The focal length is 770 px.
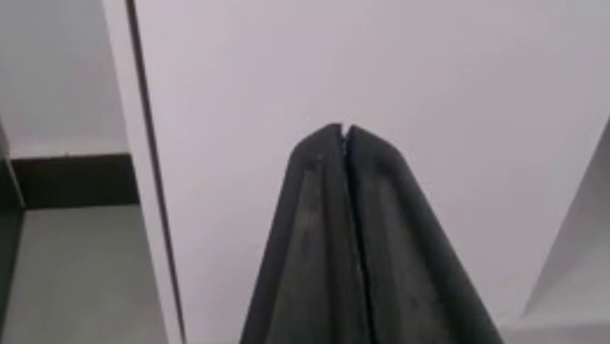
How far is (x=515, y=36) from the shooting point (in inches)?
14.03

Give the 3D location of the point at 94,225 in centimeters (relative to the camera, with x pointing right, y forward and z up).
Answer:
(-20.8, 75.2, -5.4)

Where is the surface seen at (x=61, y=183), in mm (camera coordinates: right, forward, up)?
(-237, 740, -12)

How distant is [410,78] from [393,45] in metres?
0.022

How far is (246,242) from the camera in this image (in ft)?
1.451

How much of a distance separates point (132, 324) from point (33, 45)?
0.255 meters

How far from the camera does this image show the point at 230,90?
361 millimetres

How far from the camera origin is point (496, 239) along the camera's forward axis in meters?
0.468

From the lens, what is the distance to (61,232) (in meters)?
0.745

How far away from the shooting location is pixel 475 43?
35.6 centimetres

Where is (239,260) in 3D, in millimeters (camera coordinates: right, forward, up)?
(-39, 454, -53)

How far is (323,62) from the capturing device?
13.94 inches

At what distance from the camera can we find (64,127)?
69.4 centimetres

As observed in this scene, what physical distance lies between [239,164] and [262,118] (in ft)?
0.110

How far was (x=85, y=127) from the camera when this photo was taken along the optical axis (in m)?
0.697
